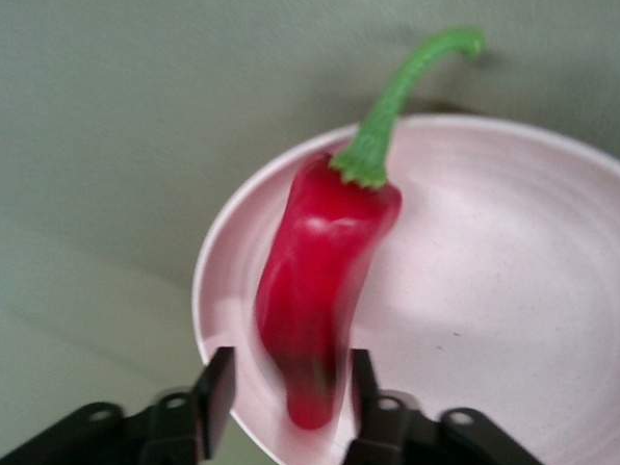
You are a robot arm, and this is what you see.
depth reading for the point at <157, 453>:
3.5 inches
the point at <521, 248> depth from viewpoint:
5.7 inches
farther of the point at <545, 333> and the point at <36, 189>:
the point at <36, 189>
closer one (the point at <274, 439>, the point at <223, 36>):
the point at <223, 36>
